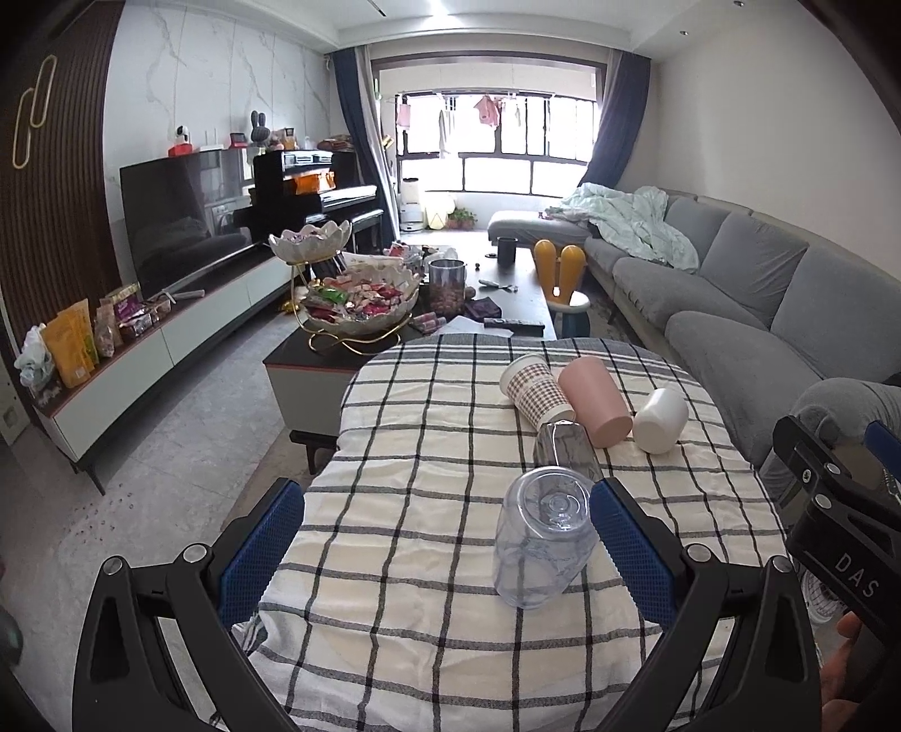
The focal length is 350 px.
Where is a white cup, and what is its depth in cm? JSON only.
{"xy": [661, 420], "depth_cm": 35.0}
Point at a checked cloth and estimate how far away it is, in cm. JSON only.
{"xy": [380, 626], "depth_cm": 22.6}
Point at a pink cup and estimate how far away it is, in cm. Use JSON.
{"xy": [586, 382], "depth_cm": 40.9}
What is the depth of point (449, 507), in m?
0.333
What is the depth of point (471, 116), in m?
3.388
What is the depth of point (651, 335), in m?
1.254
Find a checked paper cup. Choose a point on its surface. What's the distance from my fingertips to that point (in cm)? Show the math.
Where the fingertips would meet: at (445, 472), depth ≈ 13.1 cm
Checked paper cup: at (527, 382), depth ≈ 41.7 cm
Ahead = object depth - fingertip depth = 41.7 - 13.1 = 28.6 cm
Right of the fingertips ≈ 9.9 cm
Down from the fingertips ≈ -3.5 cm
Distance = √(ahead² + right² + down²) = √(28.6² + 9.9² + (-3.5)²) = 30.5 cm
